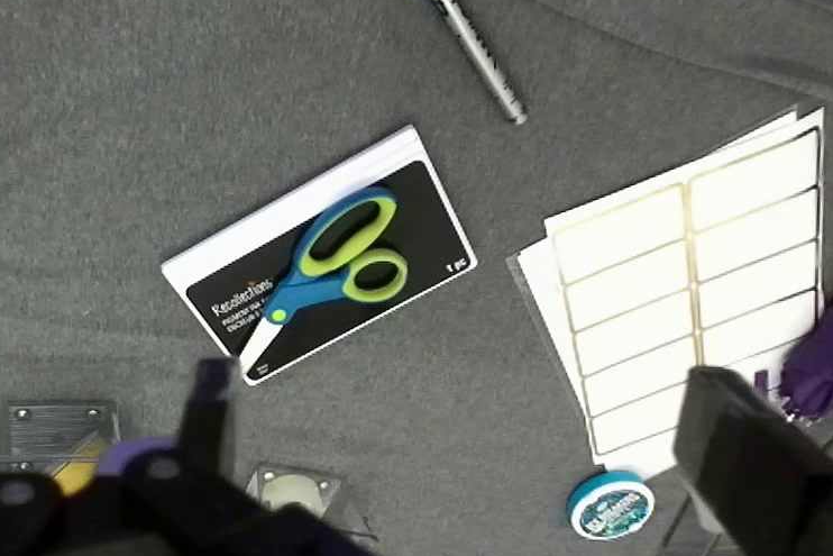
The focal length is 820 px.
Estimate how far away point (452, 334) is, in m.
0.658
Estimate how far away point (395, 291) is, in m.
0.593
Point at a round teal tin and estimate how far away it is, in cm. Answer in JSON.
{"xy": [611, 507], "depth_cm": 78.5}
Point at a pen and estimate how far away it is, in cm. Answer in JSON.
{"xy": [457, 19], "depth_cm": 50.7}
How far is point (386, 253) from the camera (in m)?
0.574
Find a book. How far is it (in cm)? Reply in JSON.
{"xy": [435, 225], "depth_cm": 58.1}
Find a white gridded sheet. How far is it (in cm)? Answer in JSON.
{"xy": [634, 279], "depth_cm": 65.7}
